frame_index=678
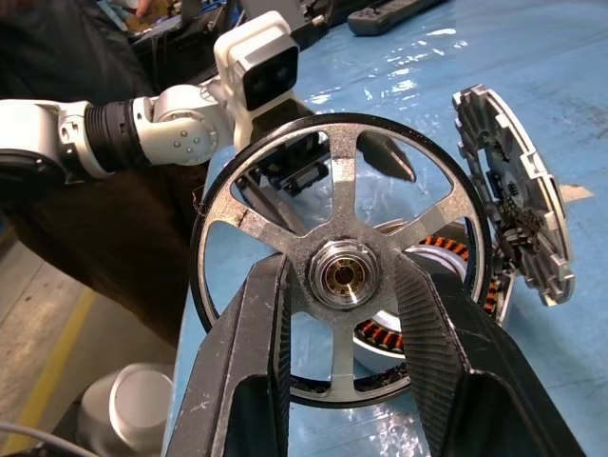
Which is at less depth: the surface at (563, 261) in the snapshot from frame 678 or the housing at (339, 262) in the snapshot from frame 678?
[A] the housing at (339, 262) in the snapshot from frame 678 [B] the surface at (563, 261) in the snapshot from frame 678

A

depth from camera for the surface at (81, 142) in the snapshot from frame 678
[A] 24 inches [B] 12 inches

B

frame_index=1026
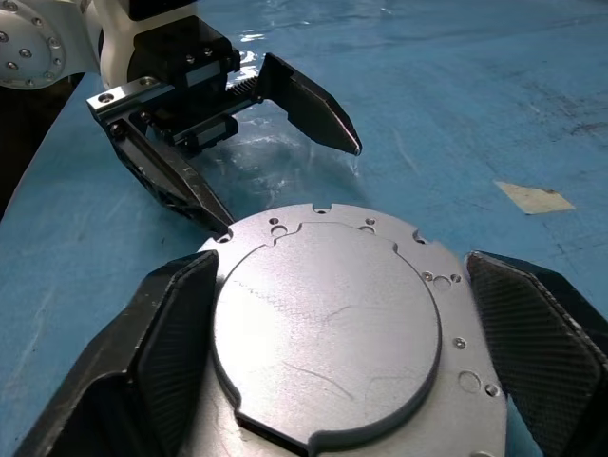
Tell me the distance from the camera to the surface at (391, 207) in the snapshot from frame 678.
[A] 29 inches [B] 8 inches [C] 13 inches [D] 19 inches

C

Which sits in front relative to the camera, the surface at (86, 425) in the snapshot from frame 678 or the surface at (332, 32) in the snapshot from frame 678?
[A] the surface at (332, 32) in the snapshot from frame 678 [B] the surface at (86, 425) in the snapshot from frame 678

B

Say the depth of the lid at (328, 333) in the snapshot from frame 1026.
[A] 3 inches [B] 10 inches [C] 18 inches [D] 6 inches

A

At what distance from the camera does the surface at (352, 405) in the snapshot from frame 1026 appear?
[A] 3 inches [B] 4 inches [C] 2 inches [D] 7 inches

A

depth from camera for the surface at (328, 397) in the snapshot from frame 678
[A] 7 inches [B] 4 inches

B

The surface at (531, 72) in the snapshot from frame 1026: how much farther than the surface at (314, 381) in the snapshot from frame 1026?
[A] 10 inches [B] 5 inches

A

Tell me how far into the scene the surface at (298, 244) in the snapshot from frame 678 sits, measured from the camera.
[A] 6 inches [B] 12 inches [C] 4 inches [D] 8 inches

C

